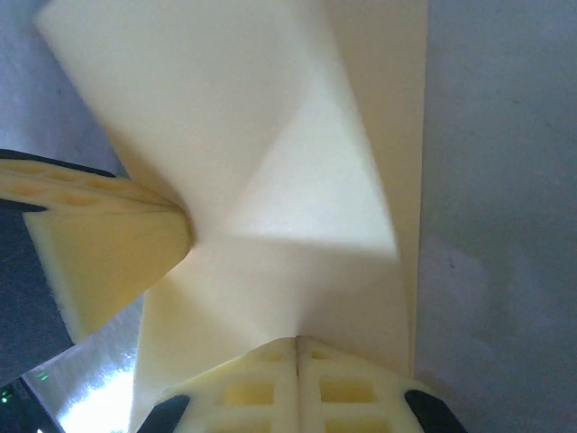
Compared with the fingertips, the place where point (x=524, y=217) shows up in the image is higher.
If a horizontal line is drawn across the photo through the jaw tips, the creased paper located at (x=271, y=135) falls above it.
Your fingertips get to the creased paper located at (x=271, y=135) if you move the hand 0.006 metres to the left, 0.055 metres up and 0.013 metres forward.
